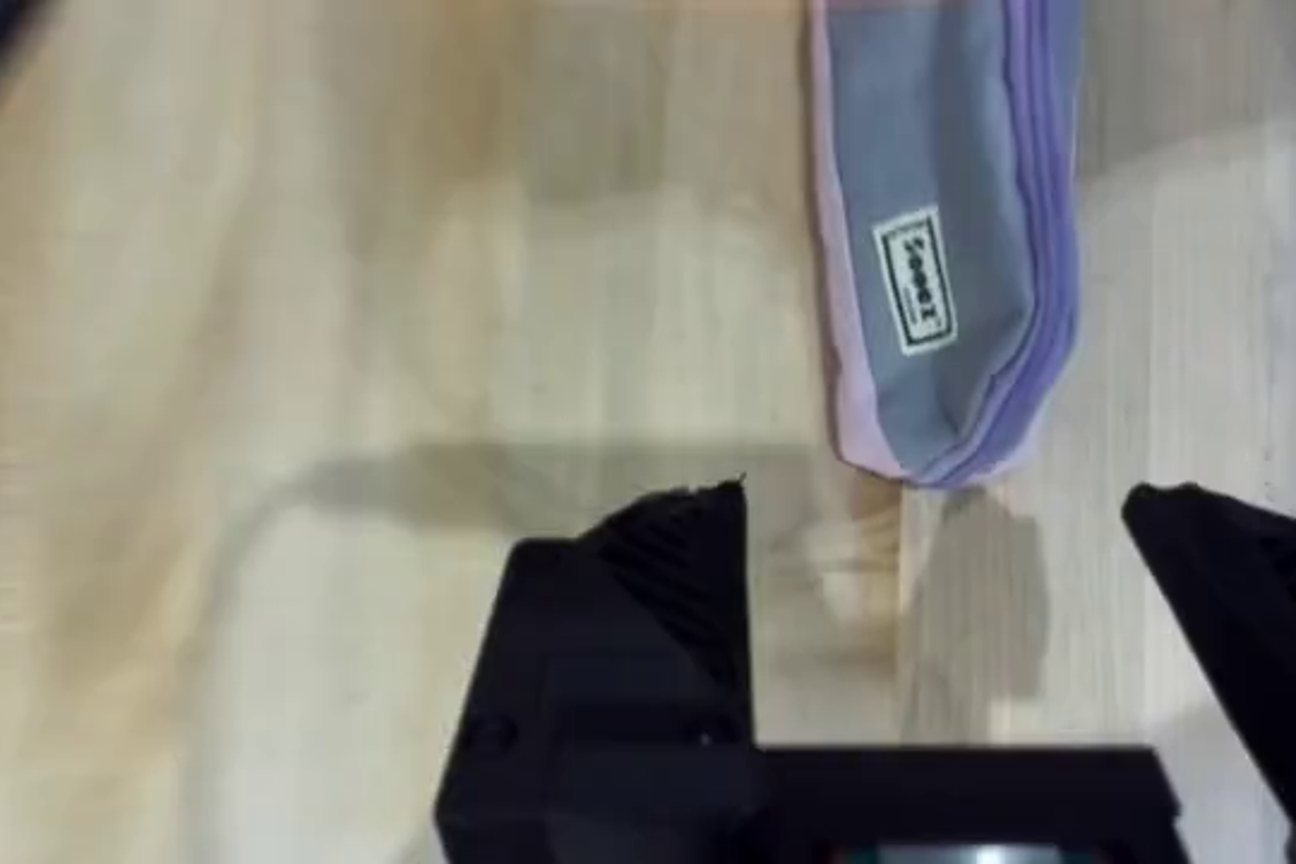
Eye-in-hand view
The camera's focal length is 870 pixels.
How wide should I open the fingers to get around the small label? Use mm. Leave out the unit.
18
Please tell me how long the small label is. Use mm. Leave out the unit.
39
